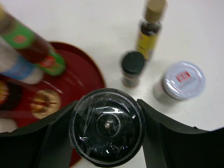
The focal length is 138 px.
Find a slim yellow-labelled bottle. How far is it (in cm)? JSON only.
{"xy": [148, 36], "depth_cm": 23.5}
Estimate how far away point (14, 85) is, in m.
0.314
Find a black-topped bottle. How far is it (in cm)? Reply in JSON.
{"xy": [107, 127], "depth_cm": 10.9}
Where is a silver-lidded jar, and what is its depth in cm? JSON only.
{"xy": [182, 82], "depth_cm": 21.2}
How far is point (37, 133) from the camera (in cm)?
6.7
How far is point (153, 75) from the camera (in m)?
0.317
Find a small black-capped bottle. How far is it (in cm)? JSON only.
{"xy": [132, 68], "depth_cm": 21.4}
